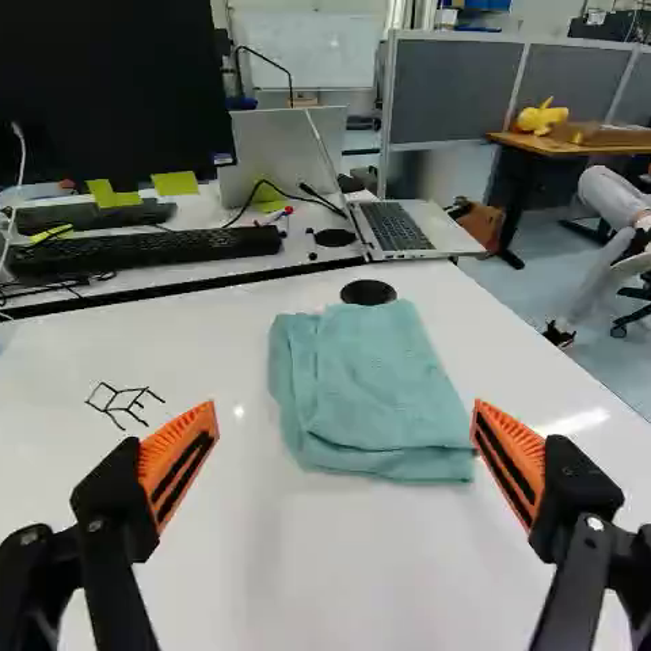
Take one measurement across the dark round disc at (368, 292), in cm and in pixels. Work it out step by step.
True size ≈ 9.2 cm
Edges: (339, 292), (396, 292)
Size in pixels = 396 − 339 = 57 px
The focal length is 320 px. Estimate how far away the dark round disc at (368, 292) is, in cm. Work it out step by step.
Distance from the camera = focal length × true size / size in pixels = 320 × 9.2 / 57 = 51.6 cm
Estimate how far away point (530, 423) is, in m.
0.331
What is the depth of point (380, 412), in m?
0.322
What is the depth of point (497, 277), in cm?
208.9
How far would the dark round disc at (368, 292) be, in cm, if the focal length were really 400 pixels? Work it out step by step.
Distance from the camera = focal length × true size / size in pixels = 400 × 9.2 / 57 = 64.6 cm
